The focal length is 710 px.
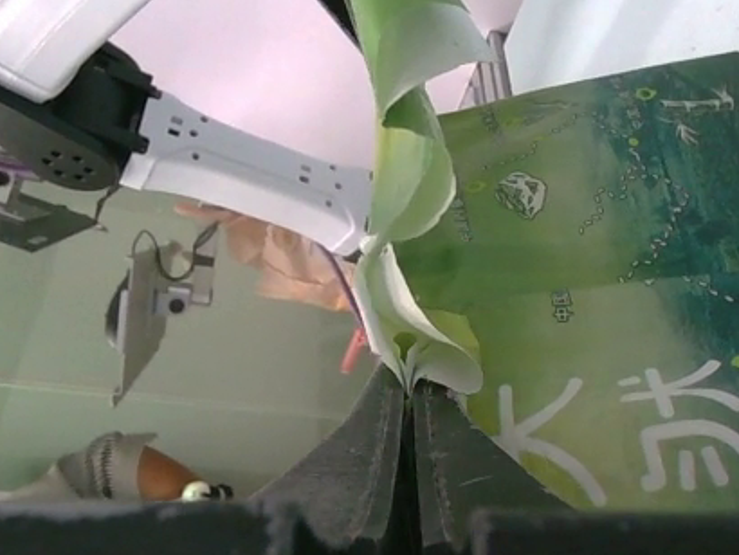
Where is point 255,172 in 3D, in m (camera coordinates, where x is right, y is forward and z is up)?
(-0.088, 0.555, 0.081)

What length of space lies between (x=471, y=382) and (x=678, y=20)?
39.4 cm

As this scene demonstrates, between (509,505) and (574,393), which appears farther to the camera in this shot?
(574,393)

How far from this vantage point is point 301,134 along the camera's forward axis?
0.972 m

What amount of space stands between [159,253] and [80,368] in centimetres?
113.3

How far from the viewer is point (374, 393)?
0.118m

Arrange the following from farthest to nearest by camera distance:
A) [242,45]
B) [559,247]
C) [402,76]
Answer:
1. [242,45]
2. [559,247]
3. [402,76]

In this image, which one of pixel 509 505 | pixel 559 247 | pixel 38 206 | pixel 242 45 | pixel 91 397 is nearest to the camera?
pixel 509 505

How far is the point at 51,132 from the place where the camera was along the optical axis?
472 millimetres

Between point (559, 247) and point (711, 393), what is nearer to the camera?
point (711, 393)

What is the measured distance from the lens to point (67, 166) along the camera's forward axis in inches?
19.77

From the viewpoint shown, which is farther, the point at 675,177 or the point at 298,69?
the point at 298,69

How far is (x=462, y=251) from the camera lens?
17.5cm

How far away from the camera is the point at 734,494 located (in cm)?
11.1

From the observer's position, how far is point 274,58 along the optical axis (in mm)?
873

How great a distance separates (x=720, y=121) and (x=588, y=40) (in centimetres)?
39.9

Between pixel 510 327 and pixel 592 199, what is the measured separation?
58 mm

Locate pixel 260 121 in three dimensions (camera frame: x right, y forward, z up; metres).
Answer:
(-0.144, 0.957, 0.208)

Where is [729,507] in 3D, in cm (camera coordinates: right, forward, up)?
(5.9, 11.0, -3.8)

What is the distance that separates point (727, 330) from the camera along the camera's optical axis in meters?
0.131

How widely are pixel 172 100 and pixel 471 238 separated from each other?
1.377 feet

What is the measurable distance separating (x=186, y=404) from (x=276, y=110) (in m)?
1.476

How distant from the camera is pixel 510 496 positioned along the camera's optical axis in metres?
0.077
